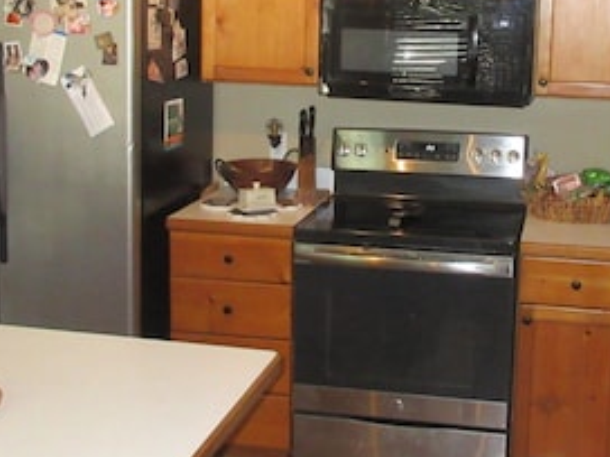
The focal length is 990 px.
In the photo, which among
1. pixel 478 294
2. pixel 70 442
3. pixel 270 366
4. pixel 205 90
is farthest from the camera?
pixel 205 90

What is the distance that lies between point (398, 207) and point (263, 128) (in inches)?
26.9

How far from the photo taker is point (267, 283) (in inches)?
133

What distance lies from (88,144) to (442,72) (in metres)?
1.20

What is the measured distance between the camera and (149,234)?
340 cm

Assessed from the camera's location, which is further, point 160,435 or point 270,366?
point 270,366

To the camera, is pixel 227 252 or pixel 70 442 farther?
pixel 227 252

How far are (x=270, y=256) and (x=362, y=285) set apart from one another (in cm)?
34

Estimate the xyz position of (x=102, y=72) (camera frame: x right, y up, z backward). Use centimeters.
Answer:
(-64, 50, -320)

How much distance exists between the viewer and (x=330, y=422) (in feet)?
11.0

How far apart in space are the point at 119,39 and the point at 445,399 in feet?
5.09

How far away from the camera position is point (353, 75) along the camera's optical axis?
3.41 metres

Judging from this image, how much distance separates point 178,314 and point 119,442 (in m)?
1.72

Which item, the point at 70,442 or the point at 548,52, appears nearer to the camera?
the point at 70,442

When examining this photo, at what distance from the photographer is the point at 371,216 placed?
11.4ft

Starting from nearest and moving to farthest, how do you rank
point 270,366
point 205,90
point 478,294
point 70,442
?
point 70,442, point 270,366, point 478,294, point 205,90

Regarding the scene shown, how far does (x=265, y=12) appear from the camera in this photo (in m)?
3.48

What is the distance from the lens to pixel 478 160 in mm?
3607

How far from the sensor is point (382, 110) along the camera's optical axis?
3775 millimetres

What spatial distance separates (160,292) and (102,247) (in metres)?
0.29

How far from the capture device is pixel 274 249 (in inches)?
132

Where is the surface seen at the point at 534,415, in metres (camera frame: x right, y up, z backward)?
(0.76, -0.62, -3.28)

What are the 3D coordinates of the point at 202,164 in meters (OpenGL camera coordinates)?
(-0.39, 0.25, -3.83)
